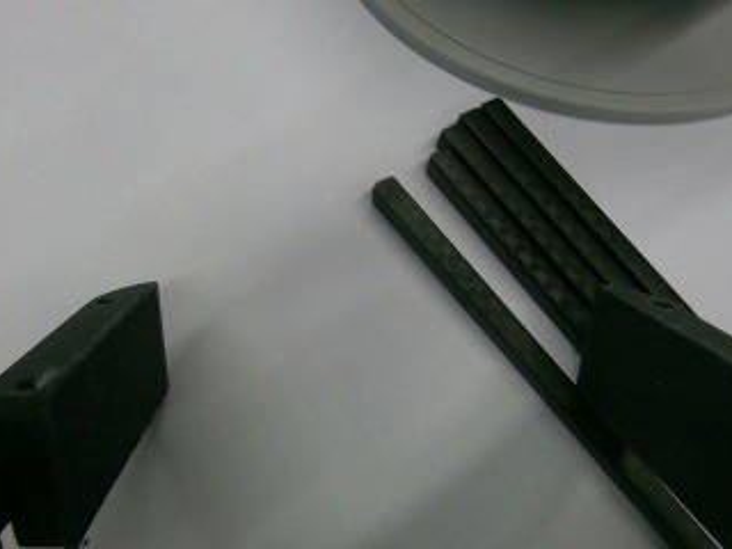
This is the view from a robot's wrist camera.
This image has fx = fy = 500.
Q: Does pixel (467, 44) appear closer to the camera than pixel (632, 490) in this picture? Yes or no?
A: no
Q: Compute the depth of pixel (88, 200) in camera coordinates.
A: That's 11 cm.
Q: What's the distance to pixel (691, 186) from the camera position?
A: Estimated at 12 cm.
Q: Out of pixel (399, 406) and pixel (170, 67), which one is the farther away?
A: Pixel (170, 67) is more distant.
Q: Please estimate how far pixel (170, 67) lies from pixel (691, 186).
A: Straight line: 13 cm.
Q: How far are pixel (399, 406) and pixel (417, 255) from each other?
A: It comes to 3 cm.
